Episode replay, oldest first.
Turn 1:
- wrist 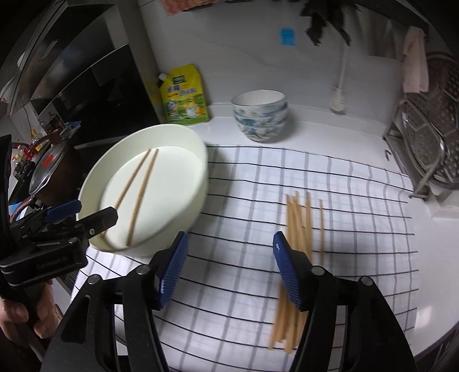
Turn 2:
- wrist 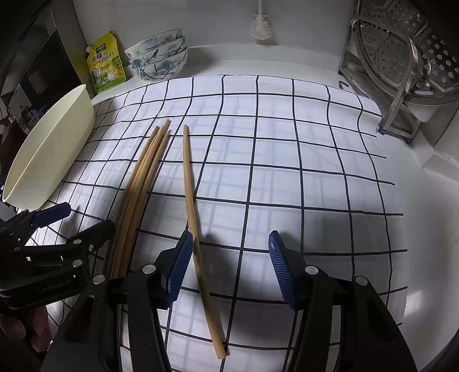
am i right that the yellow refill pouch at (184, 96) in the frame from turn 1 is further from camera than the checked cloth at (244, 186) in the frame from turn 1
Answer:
Yes.
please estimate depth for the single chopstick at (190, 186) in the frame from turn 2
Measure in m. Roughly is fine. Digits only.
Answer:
0.16
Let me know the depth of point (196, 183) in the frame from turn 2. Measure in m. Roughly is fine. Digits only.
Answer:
0.16
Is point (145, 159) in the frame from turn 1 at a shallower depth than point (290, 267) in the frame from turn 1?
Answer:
No.
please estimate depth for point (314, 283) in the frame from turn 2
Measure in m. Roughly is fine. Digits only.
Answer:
0.06
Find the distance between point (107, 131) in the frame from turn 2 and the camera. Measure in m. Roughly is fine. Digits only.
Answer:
0.22
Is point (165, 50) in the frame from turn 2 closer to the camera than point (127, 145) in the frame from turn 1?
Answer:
Yes.
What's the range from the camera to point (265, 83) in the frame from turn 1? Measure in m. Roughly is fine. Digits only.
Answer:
0.37
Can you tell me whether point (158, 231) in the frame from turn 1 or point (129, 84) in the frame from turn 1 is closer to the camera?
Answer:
point (158, 231) in the frame from turn 1
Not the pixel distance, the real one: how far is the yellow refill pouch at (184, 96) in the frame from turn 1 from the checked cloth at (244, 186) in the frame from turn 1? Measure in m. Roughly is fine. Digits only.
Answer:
0.31
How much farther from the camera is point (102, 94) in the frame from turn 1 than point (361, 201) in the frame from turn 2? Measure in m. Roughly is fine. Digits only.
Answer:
0.23
